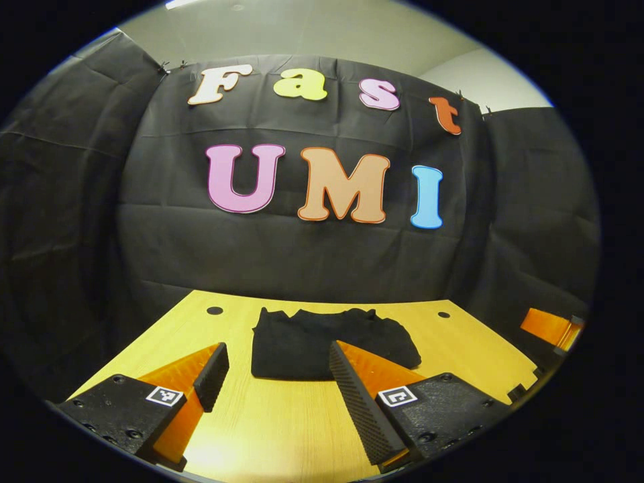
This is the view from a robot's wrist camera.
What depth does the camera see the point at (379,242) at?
About 0.796 m
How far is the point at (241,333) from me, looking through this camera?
About 0.454 m
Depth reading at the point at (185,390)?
About 0.060 m
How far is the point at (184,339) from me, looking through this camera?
About 0.372 m
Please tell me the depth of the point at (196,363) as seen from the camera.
About 0.088 m
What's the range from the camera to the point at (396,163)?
About 0.786 m
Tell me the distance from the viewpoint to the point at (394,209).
About 0.795 m
